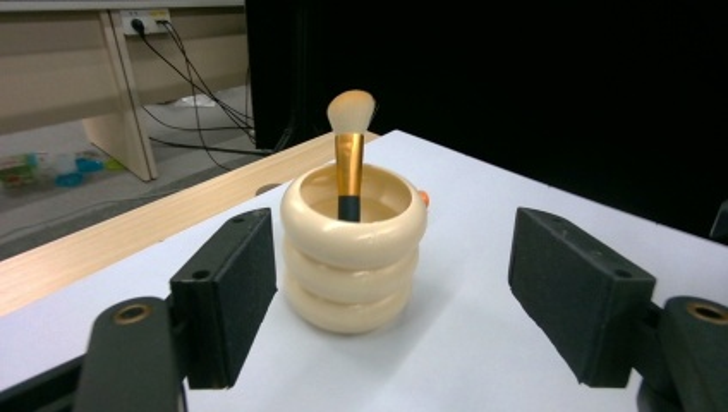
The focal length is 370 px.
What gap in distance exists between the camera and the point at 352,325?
268mm

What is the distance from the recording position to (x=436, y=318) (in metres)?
0.30

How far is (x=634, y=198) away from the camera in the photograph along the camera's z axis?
0.84m

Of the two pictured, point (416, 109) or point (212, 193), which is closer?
point (212, 193)

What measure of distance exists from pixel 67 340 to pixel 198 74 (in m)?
1.61

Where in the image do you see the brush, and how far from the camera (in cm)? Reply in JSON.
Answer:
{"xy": [349, 155], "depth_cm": 27.6}

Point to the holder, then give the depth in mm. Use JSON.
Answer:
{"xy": [351, 249], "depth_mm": 232}

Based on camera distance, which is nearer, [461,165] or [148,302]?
[148,302]

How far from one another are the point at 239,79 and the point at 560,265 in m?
1.93

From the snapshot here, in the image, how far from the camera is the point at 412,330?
0.951 feet

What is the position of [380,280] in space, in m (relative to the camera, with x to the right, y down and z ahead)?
(0.011, 0.050, 0.251)

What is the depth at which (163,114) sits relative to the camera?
7.404 ft

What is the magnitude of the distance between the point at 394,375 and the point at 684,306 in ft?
0.73

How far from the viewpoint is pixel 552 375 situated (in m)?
0.27

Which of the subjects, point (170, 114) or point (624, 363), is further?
point (170, 114)

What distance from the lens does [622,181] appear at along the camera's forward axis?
83.7cm

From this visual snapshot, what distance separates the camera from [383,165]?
20.21 inches

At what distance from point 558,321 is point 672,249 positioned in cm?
43.9

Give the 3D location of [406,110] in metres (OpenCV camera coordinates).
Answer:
(0.127, -0.291, 1.135)
